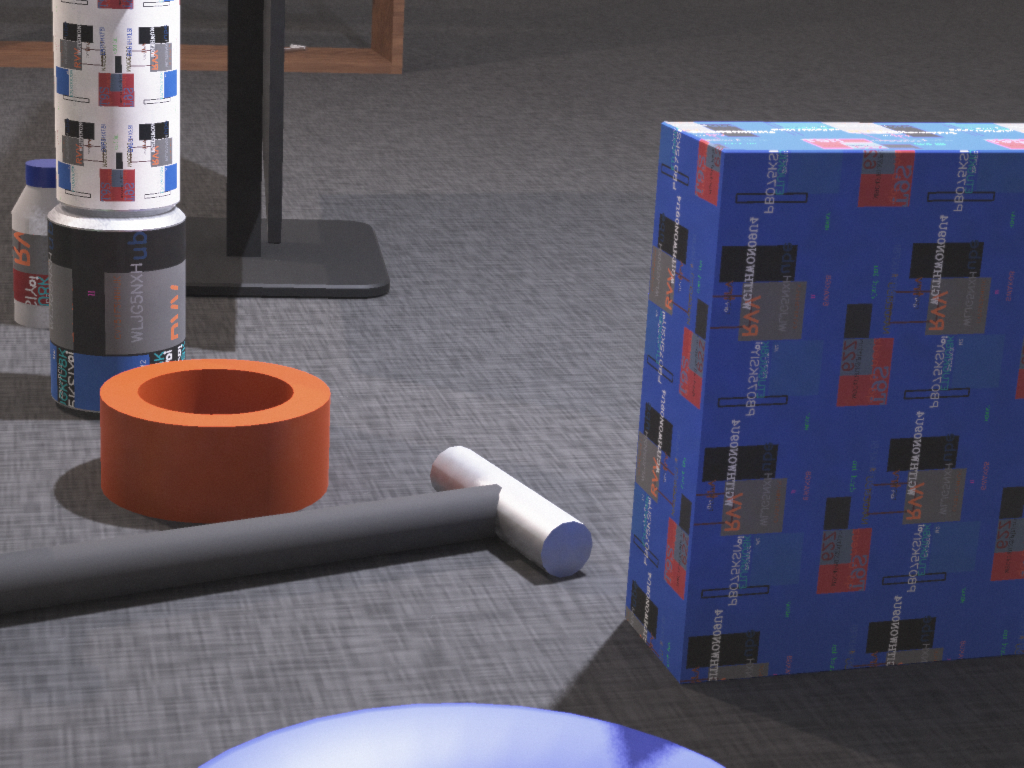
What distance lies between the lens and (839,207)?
2.261 ft

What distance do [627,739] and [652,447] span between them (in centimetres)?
14.9

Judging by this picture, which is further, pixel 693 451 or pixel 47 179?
pixel 47 179

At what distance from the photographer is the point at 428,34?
2.905 metres

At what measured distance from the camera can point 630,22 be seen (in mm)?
3249

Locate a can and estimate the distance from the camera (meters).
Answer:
(112, 299), 0.989 meters

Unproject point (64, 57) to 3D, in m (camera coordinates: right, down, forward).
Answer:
(-0.235, -0.171, 0.970)

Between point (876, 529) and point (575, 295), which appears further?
point (575, 295)

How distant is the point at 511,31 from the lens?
118.44 inches

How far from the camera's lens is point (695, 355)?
70.3 centimetres

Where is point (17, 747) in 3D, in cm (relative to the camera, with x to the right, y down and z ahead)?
(-17.5, 12.9, 65.6)

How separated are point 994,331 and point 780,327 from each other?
0.092 meters

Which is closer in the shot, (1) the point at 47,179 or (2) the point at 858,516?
(2) the point at 858,516

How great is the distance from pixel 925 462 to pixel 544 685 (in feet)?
0.573

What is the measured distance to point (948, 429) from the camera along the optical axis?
73.1cm

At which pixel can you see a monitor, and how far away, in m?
[306, 243], 1.404 m

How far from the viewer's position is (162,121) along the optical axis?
0.985 m

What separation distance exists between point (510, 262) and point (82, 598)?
2.299ft

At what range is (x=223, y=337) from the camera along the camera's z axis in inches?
46.41
